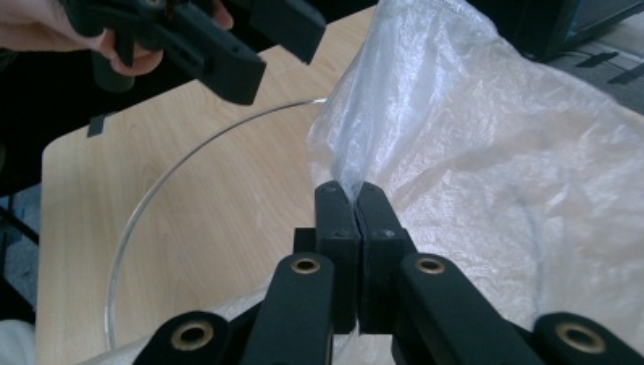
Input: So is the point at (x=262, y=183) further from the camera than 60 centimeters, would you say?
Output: Nope.
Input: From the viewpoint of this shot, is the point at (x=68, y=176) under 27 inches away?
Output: Yep.
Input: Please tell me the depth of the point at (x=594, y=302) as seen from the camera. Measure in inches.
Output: Somewhere near 9.4 inches.
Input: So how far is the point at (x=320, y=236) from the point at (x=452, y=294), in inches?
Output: Looks like 1.2 inches.
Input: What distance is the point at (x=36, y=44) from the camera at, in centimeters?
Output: Maybe 19.1 centimeters.
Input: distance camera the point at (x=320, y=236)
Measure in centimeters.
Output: The depth is 7.9 centimeters.
